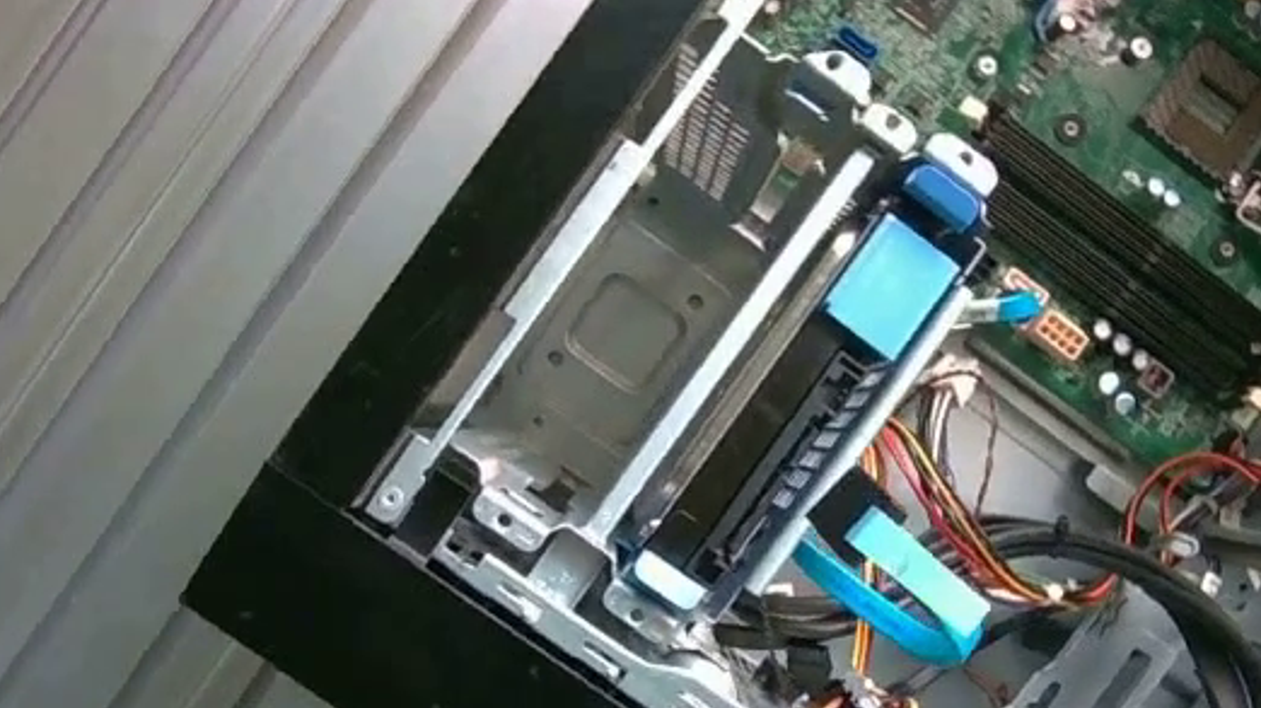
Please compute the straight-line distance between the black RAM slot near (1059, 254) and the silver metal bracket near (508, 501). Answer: 0.243 m.
